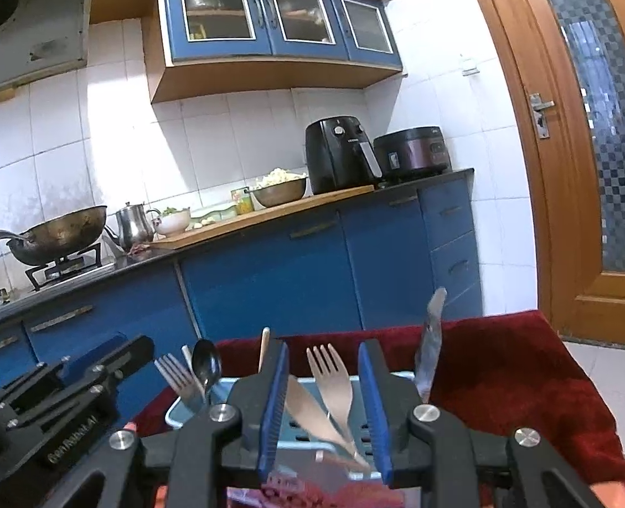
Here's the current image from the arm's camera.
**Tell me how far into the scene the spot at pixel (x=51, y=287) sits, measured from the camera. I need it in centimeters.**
54.9 cm

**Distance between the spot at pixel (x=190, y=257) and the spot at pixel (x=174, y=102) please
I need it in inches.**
30.5 in

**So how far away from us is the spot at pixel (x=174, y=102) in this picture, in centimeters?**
113.9 cm

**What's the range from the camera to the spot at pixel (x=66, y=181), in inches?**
36.5 in

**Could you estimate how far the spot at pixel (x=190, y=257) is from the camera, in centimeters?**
71.3 cm

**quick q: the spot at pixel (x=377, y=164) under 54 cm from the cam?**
nope

